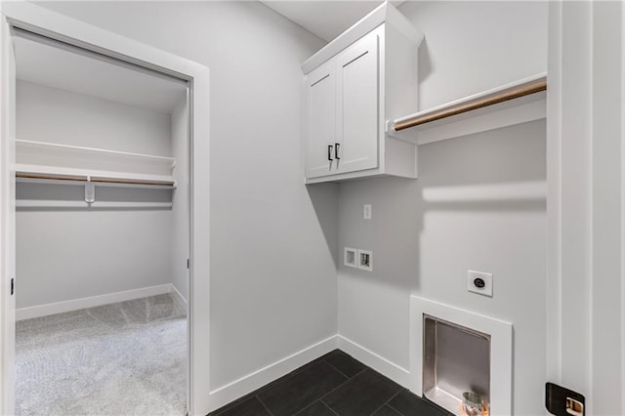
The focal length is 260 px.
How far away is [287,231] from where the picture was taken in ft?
6.49

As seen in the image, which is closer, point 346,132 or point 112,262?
point 346,132

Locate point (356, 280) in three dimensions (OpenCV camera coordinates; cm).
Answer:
(37, 60, 216)

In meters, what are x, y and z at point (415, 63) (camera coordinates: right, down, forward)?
(0.67, -0.94, 1.71)

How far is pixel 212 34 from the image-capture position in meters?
1.62

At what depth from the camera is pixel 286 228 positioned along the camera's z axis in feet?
6.47

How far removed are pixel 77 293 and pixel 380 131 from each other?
153 inches

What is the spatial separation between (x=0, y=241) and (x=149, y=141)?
292 centimetres

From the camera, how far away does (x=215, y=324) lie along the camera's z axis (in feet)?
5.35

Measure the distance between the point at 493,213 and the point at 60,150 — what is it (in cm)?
419

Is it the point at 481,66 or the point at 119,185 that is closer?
the point at 481,66

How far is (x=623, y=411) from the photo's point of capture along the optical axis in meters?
0.46

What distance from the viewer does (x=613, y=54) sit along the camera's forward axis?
1.53ft

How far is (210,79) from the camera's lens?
1.61m

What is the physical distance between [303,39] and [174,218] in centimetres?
288

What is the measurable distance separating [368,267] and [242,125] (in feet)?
4.59

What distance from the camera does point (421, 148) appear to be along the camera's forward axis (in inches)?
67.8

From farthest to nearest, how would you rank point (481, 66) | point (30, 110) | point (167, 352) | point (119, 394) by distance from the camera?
point (30, 110) > point (167, 352) > point (119, 394) > point (481, 66)

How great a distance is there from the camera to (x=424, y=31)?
1720 mm

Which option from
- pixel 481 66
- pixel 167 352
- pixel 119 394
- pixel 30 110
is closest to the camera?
pixel 481 66

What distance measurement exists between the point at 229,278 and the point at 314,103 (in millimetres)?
1382

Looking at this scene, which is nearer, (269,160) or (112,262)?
(269,160)

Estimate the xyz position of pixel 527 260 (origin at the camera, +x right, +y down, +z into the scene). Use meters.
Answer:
(1.08, 0.26, 1.31)
